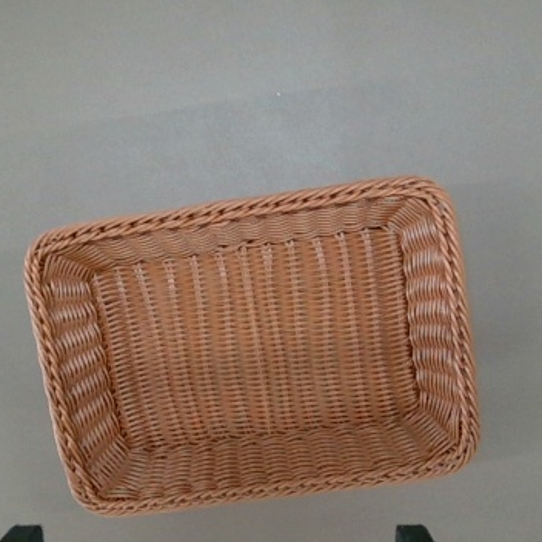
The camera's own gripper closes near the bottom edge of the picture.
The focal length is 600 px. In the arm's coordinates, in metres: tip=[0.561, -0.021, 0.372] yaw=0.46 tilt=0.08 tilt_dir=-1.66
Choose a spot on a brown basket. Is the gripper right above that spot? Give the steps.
Brown basket: at (441, 321)
Spot straight below the gripper: (265, 316)
Gap right in the picture ≈ 0.143 m
Gap up in the picture ≈ 0.003 m
Picture right, in the arm's axes = (cos(yaw), sin(yaw)) = (cos(0.46), sin(0.46)) = (0.896, 0.444)
Picture up, in the arm's axes = (-sin(yaw), cos(yaw)) = (-0.444, 0.896)
Move = gap right × picture right + gap up × picture up = 0.143 × (0.896, 0.444) + 0.003 × (-0.444, 0.896) = (0.127, 0.066) m
Target = tip + move = (0.561, -0.021) + (0.127, 0.066) = (0.688, 0.045) m
Distance to move = √(0.127² + 0.066²) = 0.143 m
Lined up (within 0.02 m)? 0.143 ≥ 0.02, so no
